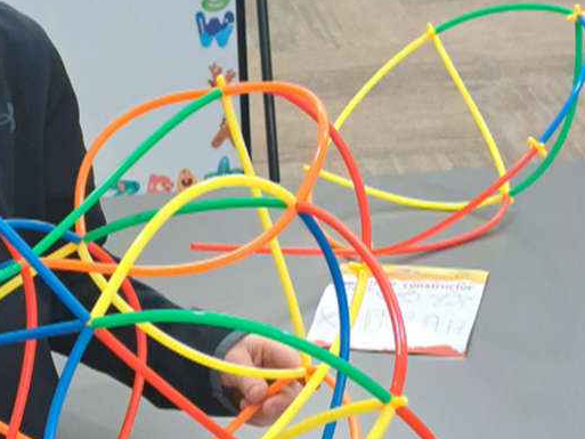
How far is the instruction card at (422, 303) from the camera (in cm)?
97.6
